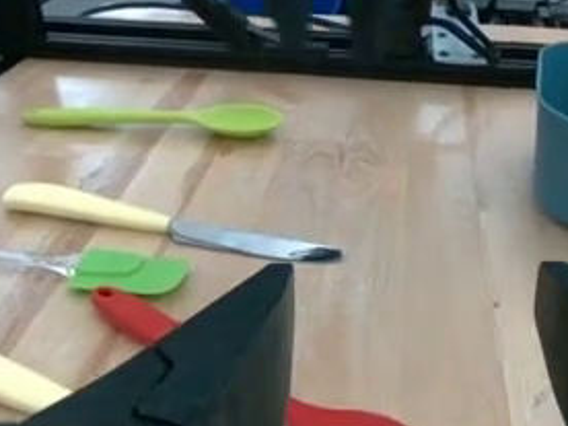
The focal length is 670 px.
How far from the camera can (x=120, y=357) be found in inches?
13.08

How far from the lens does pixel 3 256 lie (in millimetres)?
401

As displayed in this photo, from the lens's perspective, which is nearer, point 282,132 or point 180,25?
point 282,132

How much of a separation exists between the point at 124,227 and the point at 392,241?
0.538 ft

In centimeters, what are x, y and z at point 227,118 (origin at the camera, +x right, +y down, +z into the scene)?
(-4.2, -7.4, 51.6)

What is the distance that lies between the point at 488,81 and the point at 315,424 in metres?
0.400

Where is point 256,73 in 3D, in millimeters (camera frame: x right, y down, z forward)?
(-25, -131, 620)

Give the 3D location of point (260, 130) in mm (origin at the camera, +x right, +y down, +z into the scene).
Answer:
(-17, -63, 504)

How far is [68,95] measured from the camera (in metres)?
0.591

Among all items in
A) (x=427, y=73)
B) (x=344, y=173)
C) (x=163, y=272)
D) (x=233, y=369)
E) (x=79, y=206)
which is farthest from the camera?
(x=427, y=73)

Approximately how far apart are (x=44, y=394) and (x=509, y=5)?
1.991m

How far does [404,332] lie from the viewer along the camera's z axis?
338mm

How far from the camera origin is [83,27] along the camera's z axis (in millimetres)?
681

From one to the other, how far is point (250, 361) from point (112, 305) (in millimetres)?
283

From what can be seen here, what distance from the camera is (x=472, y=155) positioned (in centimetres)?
48.6

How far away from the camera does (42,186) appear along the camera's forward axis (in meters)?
0.438

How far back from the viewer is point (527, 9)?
6.458 ft

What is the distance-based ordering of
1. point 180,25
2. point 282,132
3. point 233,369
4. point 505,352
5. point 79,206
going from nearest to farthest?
point 233,369
point 505,352
point 79,206
point 282,132
point 180,25

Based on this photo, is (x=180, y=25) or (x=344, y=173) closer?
(x=344, y=173)

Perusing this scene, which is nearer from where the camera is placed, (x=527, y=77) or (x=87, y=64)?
(x=527, y=77)

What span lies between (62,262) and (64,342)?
0.065 meters

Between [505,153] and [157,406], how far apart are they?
0.464 meters

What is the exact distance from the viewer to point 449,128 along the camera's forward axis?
52.1 centimetres
